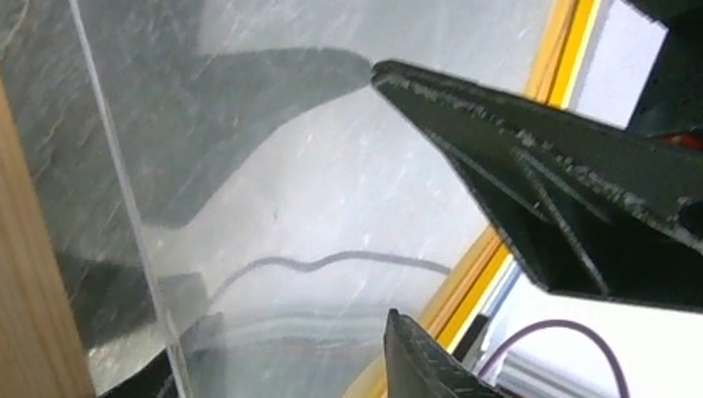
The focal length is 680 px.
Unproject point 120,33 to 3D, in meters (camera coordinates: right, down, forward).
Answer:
(-0.035, -0.025, 0.103)

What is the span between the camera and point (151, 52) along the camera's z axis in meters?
0.11

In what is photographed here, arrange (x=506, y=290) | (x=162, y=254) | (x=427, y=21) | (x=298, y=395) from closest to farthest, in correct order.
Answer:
(x=162, y=254) < (x=427, y=21) < (x=298, y=395) < (x=506, y=290)

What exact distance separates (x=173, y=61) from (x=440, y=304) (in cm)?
28.6

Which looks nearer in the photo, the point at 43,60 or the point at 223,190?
the point at 43,60

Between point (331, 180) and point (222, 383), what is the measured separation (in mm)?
64

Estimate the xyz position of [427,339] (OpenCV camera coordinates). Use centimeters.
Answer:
(1.4, 2.6, 12.4)

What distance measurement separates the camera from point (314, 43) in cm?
15.7

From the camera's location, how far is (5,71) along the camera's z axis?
3.46 inches

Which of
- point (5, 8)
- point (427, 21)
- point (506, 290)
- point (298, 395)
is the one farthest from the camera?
point (506, 290)

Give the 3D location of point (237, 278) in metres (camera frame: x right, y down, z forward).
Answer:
(-0.028, 0.020, 0.165)

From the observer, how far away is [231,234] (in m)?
0.15

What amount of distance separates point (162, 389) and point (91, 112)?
0.04m

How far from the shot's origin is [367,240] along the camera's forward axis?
0.24 m

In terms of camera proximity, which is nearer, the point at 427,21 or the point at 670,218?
the point at 670,218

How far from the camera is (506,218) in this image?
0.19m

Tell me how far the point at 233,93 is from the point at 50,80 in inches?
1.77

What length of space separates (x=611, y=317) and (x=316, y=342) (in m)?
0.58

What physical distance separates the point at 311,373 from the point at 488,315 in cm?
34.4

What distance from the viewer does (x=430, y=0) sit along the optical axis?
0.676 ft

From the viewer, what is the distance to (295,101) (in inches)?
6.24

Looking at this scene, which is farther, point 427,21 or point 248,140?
point 427,21

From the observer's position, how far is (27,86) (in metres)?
0.09
